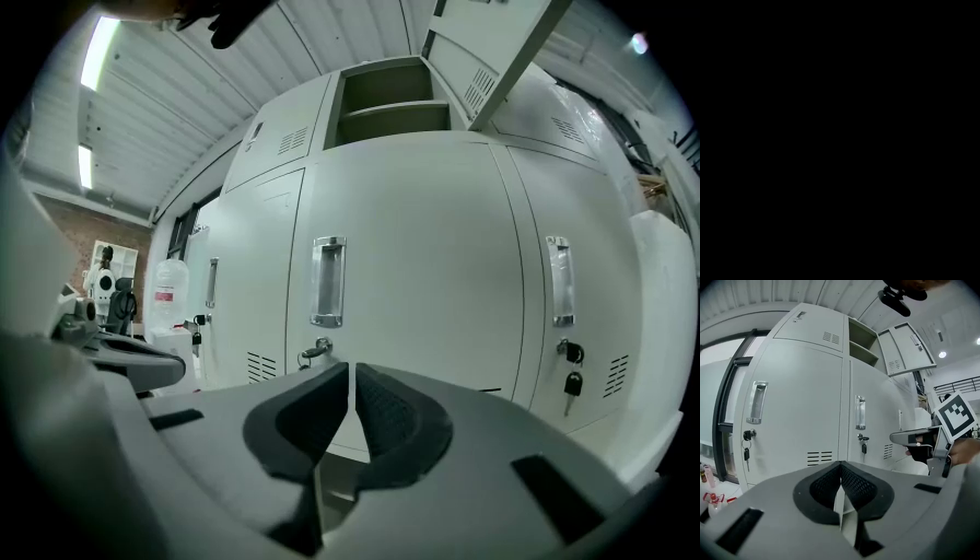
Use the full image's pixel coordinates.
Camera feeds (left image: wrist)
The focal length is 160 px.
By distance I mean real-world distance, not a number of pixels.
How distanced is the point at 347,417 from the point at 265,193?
1.269 ft

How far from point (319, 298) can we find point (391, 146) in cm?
24.0

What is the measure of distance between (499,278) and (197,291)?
2.516 m

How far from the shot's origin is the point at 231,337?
25.7cm

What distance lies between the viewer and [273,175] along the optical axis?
10.86 inches

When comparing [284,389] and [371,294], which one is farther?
[371,294]

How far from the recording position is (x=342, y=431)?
0.553 feet

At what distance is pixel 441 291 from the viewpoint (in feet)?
0.527

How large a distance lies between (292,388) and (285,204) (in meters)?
0.268

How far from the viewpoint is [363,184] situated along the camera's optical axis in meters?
0.207

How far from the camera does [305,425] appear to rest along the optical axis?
6.0 centimetres

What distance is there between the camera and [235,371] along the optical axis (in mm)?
246

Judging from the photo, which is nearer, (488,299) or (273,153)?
(488,299)

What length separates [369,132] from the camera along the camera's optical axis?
34.5cm

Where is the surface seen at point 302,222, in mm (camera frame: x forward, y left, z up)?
(231, 73, 88)

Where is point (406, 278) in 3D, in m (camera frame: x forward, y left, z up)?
(0.174, -0.059, 0.004)

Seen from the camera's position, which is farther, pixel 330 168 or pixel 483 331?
pixel 330 168
